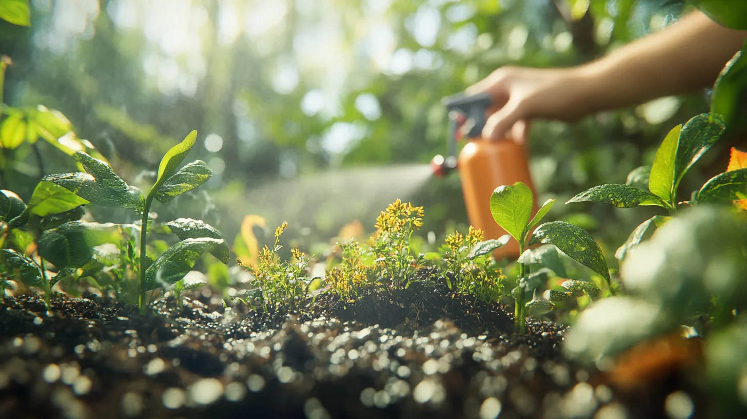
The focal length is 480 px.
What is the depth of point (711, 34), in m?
0.46
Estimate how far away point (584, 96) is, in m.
0.62
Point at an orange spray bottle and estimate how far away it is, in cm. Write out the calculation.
Position in the image: (482, 165)
Opposite edges: (462, 96), (507, 257)
Apparent size = sqrt((507 - 462)^2 + (257 - 96)^2) = 167 px
True size: about 21.3 cm
Distance = focal length * true size / apparent size = 480 * 21.3 / 167 = 61.2 cm
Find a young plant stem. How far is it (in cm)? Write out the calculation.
Position in the image: (143, 255)
Opposite edges: (140, 313), (149, 194)
Apparent size = sqrt((149 - 140)^2 + (313 - 194)^2) = 119 px
True size: about 9.1 cm
Distance = focal length * true size / apparent size = 480 * 9.1 / 119 = 36.7 cm
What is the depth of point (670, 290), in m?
0.22
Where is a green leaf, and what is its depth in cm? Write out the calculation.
Position in the image: (617, 196)
Opposite edges: (568, 200), (660, 200)
Apparent size = 660 - 568 = 92 px
True size: about 6.2 cm
Distance = focal length * true size / apparent size = 480 * 6.2 / 92 = 32.3 cm
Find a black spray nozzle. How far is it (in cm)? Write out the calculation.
Position in the image: (466, 117)
Opposite edges: (448, 155), (479, 93)
Apparent size = sqrt((479 - 448)^2 + (155 - 93)^2) = 69 px
True size: about 9.8 cm
Distance = focal length * true size / apparent size = 480 * 9.8 / 69 = 68.2 cm
